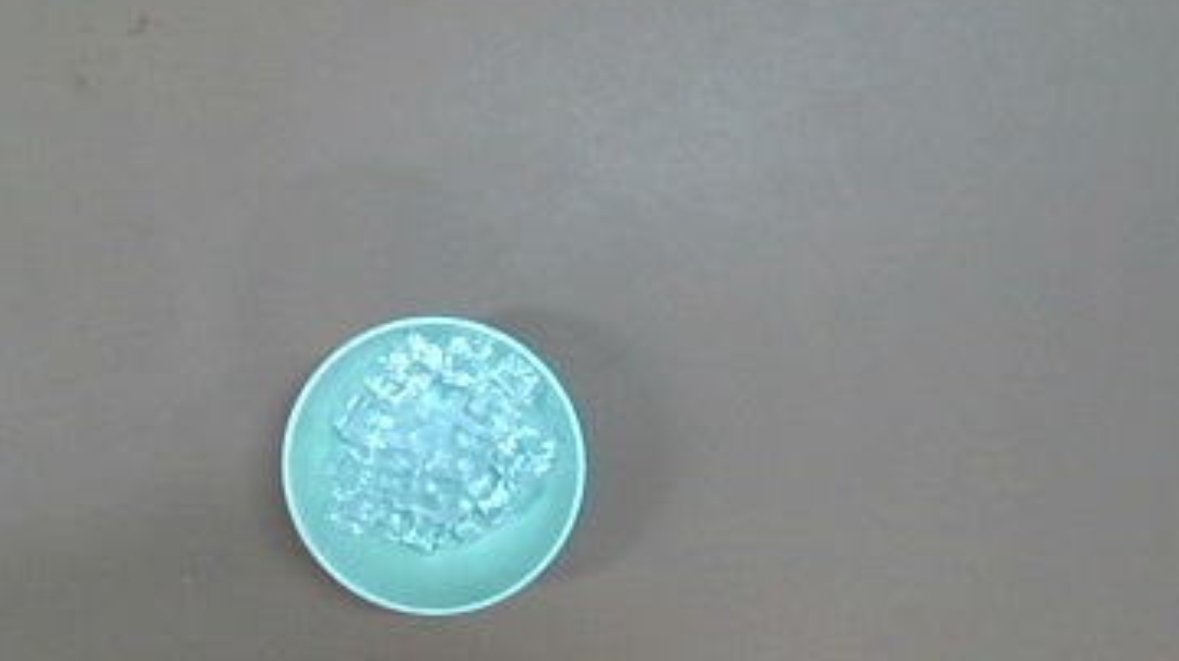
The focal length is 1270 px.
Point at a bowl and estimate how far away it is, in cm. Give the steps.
Location: (322, 525)
Edge pixels: (283, 466), (587, 466)
Size in pixels = 587 - 283 = 304 px
Physical size: about 13.6 cm
Distance from the camera = focal length * physical size / size in pixels = 1270 * 13.6 / 304 = 56.8 cm
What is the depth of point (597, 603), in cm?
62.8
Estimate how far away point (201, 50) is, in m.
0.583
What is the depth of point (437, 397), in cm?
58.2
